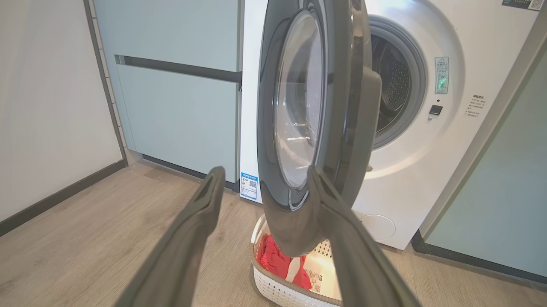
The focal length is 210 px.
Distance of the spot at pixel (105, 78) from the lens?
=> I'd estimate 79.0cm.
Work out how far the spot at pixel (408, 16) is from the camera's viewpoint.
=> It's roughly 42.3cm from the lens.
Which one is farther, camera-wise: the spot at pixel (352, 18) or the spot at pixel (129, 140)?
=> That would be the spot at pixel (129, 140).
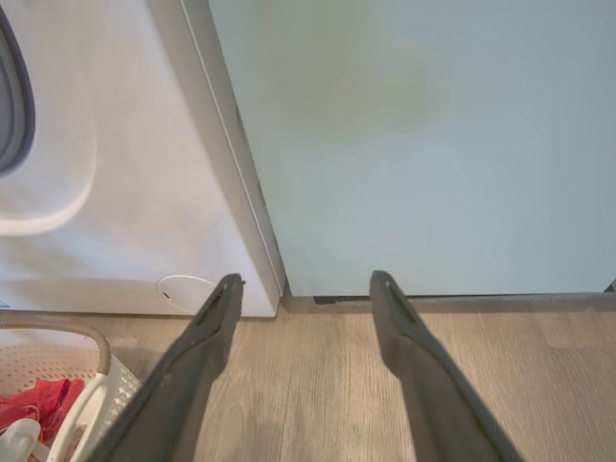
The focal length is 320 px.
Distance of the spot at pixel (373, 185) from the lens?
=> I'd estimate 28.5cm.
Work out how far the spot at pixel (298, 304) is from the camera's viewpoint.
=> It's roughly 52.2cm from the lens.
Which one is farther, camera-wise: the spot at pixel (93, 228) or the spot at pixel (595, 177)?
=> That would be the spot at pixel (93, 228).
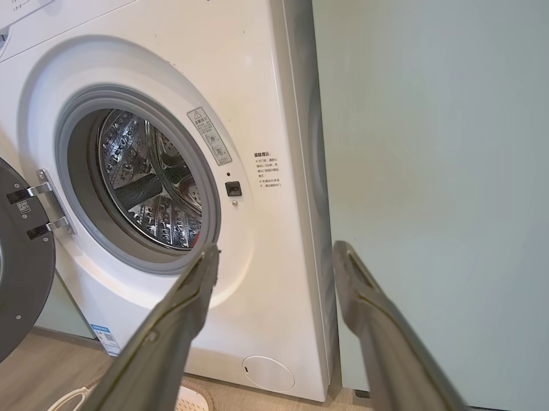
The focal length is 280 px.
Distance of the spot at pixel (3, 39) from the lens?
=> I'd estimate 40.4cm.
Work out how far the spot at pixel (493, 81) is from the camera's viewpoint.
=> It's roughly 25.7cm from the lens.
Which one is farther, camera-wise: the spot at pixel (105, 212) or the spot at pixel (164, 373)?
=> That would be the spot at pixel (105, 212).
